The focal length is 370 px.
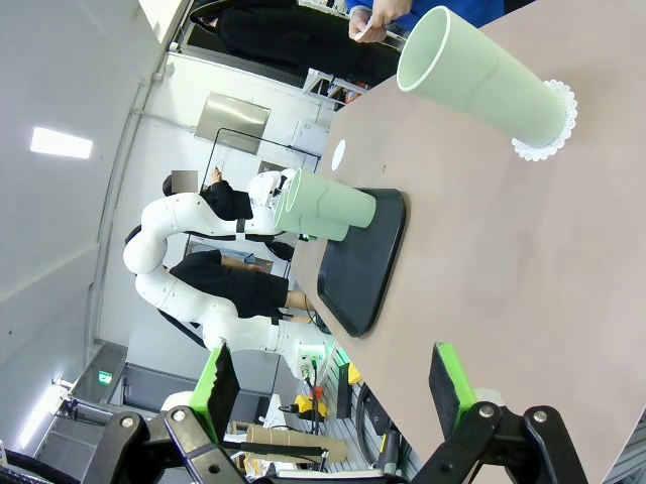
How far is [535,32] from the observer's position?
1.122 ft

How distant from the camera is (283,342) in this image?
1101 millimetres

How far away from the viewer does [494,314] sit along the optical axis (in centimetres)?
34.2

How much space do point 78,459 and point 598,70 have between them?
12.742 ft

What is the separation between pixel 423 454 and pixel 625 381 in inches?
10.17

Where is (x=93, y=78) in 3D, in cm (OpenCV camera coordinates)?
(-194.0, -146.1, 235.7)

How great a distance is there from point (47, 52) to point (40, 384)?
297.7cm

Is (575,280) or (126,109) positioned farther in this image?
(126,109)

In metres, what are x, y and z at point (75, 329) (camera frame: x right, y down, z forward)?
(-2.882, 0.866, 3.444)

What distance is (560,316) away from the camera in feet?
0.86

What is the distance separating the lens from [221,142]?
4079 mm

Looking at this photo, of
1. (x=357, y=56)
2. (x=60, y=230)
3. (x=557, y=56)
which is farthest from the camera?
(x=60, y=230)

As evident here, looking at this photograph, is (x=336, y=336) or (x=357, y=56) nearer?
(x=336, y=336)

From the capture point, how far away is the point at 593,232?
24.8 centimetres

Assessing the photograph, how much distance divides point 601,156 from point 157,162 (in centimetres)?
438.9

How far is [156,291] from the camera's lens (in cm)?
100.4

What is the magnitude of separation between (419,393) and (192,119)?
4.27 meters

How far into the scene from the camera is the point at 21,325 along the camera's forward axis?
220.5cm

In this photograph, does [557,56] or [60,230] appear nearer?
[557,56]

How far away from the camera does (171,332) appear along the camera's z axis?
4.27 m

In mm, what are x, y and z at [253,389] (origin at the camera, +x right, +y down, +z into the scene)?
(-1002, 1870, 4735)

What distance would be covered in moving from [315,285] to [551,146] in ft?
2.34

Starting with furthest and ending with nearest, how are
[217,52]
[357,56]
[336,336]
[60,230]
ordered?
1. [217,52]
2. [60,230]
3. [357,56]
4. [336,336]
